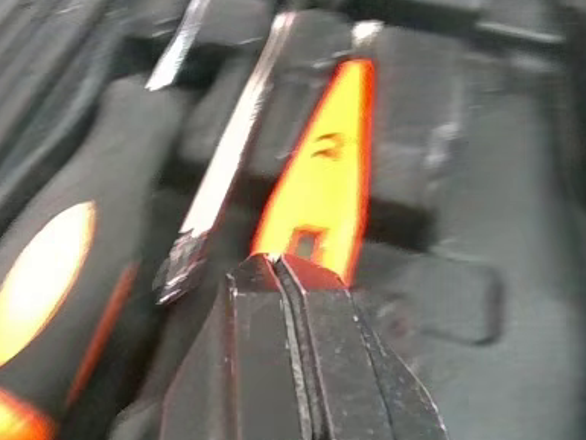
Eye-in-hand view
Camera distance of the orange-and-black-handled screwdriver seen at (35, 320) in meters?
approx. 0.089 meters
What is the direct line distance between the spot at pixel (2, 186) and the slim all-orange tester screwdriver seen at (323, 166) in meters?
approx. 0.062 meters
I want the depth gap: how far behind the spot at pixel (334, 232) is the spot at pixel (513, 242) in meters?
approx. 0.024 meters
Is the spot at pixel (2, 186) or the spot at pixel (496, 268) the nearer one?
the spot at pixel (2, 186)
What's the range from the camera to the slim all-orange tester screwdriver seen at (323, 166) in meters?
approx. 0.121 meters
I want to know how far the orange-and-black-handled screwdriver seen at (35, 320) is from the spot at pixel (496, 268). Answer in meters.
approx. 0.091 meters
